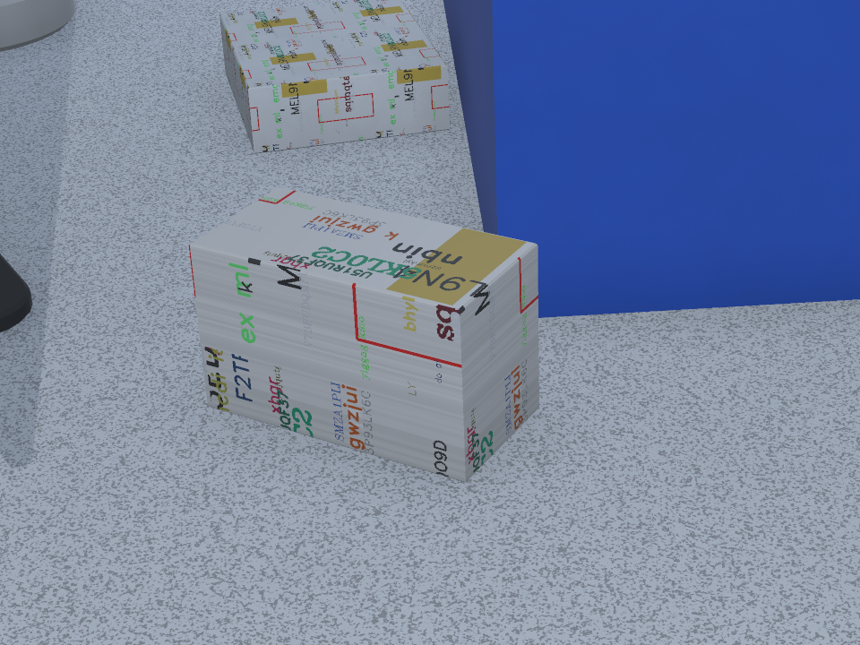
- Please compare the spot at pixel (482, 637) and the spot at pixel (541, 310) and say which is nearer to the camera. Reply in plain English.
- The spot at pixel (482, 637) is nearer.
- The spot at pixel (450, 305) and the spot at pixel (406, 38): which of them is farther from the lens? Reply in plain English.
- That would be the spot at pixel (406, 38).
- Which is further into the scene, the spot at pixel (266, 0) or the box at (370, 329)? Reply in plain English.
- The spot at pixel (266, 0) is the more distant one.
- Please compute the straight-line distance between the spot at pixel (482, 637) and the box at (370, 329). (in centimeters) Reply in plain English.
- Just about 13.2 cm.
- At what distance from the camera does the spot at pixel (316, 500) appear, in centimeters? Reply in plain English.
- 65.6 cm or so.
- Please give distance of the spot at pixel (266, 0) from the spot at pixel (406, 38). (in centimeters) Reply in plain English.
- I'd say 22.8 cm.
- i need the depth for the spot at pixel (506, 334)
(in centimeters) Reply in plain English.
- It's roughly 66.4 cm from the lens.
